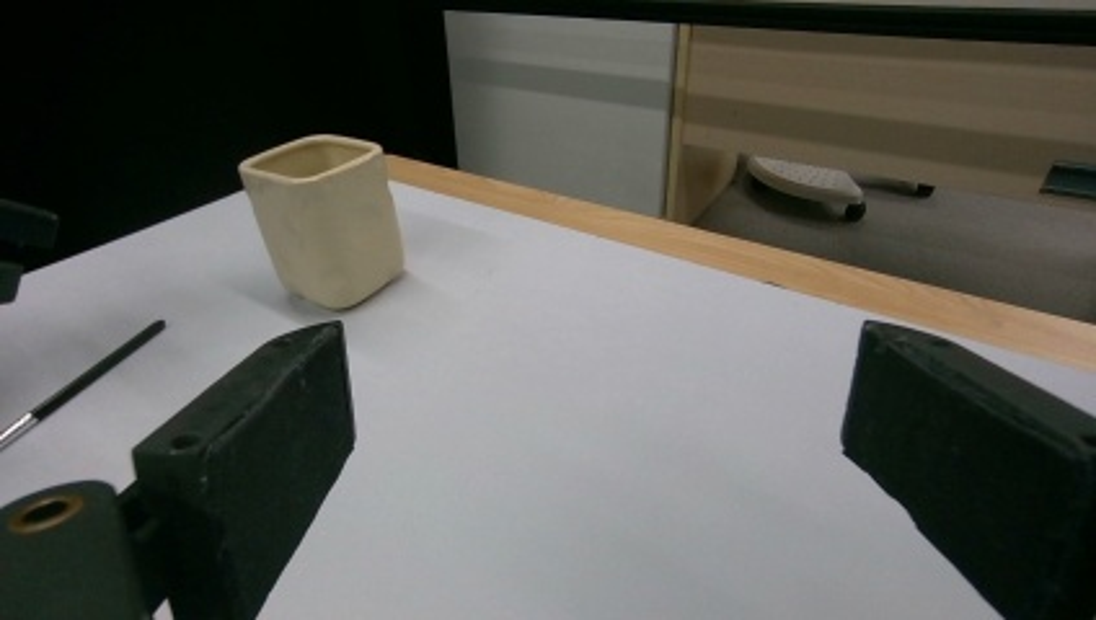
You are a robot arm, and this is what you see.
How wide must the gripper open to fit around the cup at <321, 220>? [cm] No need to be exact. 9 cm.
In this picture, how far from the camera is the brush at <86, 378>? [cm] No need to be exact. 37 cm.
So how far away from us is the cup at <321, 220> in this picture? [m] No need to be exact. 0.38 m.
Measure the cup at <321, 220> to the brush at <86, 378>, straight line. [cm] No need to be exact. 19 cm.
